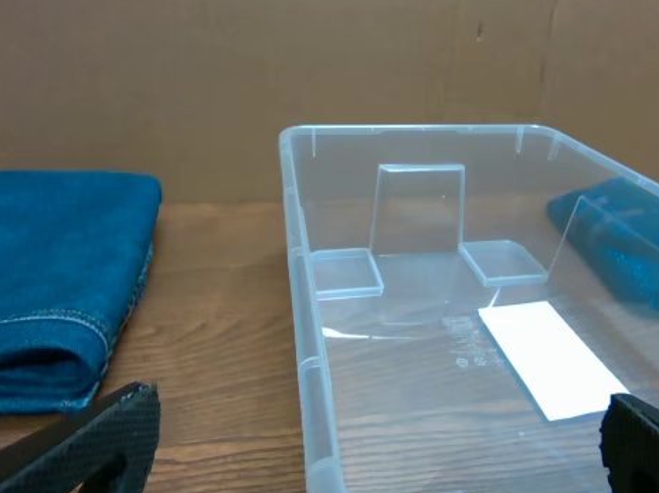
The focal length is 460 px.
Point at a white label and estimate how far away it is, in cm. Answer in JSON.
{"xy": [570, 383], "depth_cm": 34.0}
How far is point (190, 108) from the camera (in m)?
0.54
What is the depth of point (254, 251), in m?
0.49
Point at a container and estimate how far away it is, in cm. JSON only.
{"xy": [457, 220], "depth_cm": 48.7}
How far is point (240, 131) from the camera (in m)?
0.56
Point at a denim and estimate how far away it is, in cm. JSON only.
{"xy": [38, 237], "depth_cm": 38.3}
